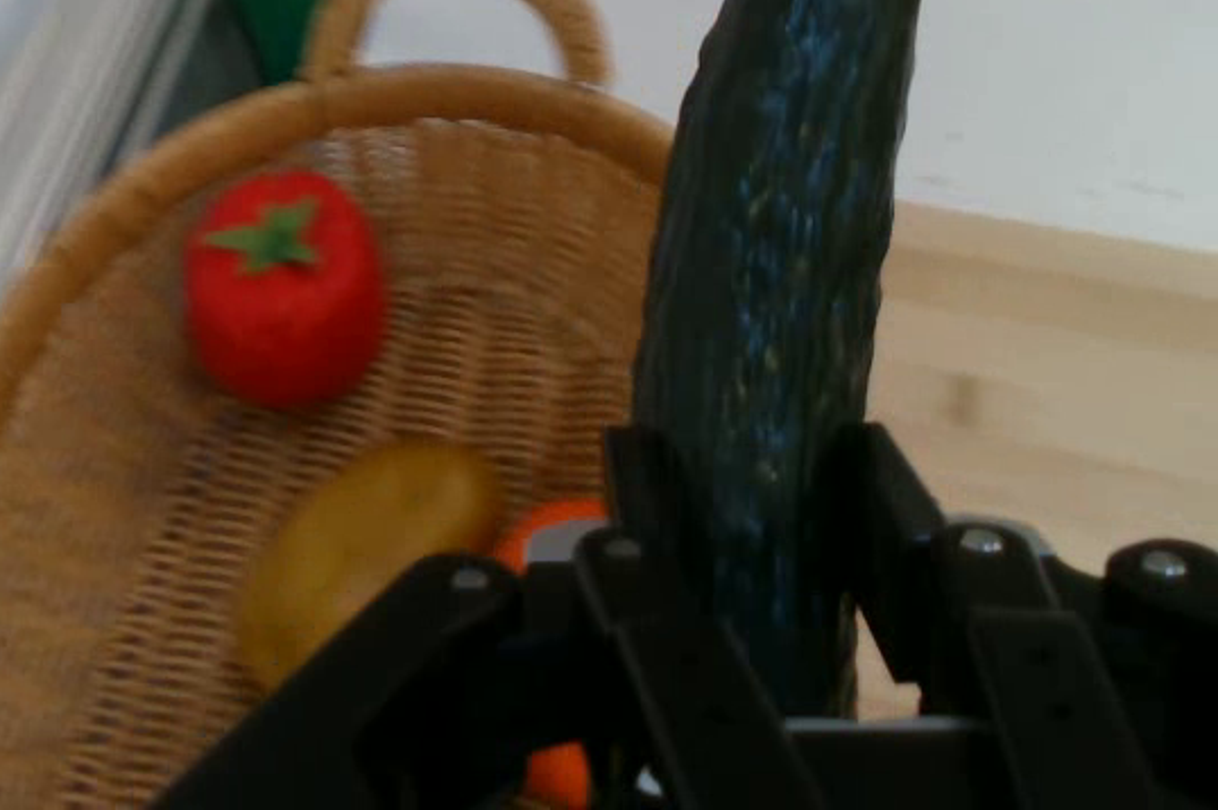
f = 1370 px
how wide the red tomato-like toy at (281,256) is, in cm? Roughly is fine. It measures about 6 centimetres.
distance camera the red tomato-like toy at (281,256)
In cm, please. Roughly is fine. About 44 centimetres from the camera.
